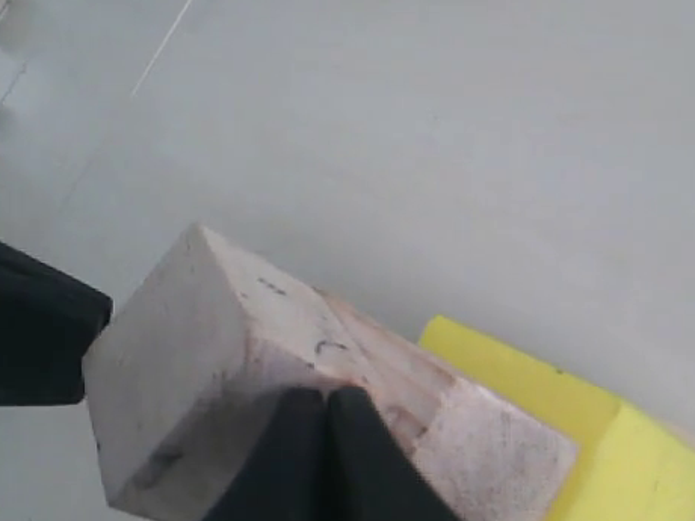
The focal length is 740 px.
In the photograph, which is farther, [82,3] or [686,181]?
[82,3]

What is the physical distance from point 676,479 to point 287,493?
5.51 inches

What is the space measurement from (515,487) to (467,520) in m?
0.014

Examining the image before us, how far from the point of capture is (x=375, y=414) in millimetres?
106

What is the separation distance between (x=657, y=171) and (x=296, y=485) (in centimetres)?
29.8

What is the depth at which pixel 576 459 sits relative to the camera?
170mm

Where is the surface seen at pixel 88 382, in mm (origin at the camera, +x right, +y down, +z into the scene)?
(-53, 25, 153)

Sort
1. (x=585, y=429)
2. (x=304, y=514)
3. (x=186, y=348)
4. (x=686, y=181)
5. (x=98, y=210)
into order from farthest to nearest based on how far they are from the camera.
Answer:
(x=98, y=210) > (x=686, y=181) > (x=585, y=429) > (x=186, y=348) > (x=304, y=514)

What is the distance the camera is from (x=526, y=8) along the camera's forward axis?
438 millimetres

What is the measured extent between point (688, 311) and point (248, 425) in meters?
0.238

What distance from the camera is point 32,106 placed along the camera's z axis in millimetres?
986

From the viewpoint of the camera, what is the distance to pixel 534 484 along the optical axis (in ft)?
0.539

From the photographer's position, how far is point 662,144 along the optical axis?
13.56 inches

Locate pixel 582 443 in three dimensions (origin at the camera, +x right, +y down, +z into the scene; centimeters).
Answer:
(5.2, 4.1, 17.0)

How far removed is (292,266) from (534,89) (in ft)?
0.601

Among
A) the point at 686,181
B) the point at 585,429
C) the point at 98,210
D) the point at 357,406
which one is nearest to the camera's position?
the point at 357,406

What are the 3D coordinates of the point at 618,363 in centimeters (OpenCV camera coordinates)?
(11.2, 4.2, 31.6)

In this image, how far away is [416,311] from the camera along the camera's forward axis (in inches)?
15.68

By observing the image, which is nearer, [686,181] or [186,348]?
[186,348]

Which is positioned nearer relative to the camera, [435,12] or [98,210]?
[435,12]

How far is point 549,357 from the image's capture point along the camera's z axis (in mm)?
338

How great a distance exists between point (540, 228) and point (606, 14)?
0.125 m

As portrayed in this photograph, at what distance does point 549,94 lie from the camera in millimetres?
400
